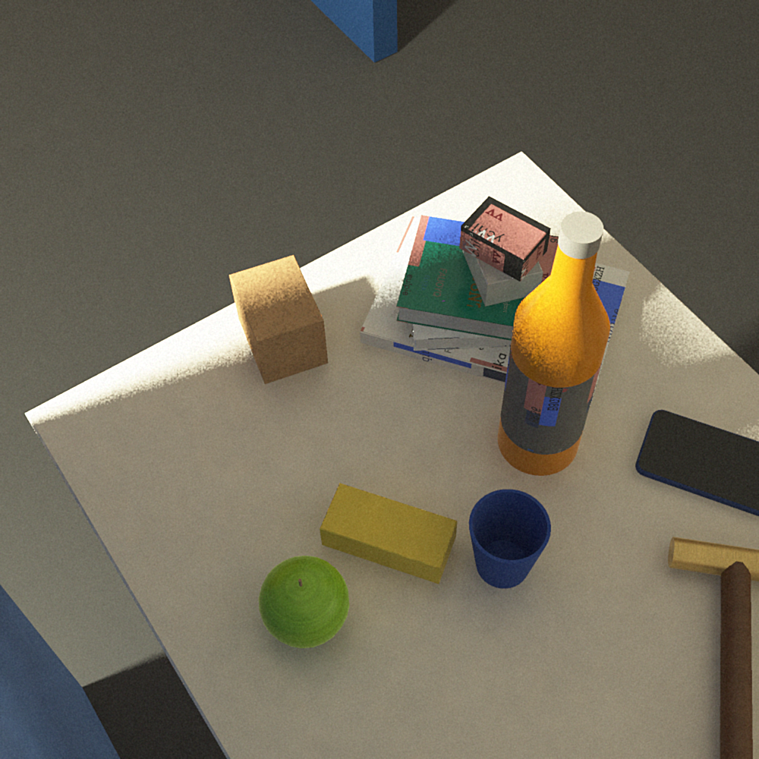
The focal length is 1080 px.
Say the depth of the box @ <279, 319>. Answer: 1011 millimeters.
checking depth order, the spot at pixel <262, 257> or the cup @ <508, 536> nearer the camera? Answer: The cup @ <508, 536>.
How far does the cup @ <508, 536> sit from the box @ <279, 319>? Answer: 290 millimeters.
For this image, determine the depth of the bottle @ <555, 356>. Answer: 840 millimeters.
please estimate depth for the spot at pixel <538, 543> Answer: 909 millimeters.
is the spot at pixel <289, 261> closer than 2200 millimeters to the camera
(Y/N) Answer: Y.
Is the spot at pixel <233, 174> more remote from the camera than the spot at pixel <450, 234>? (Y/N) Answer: Y.
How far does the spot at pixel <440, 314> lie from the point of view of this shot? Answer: 1029 millimeters.
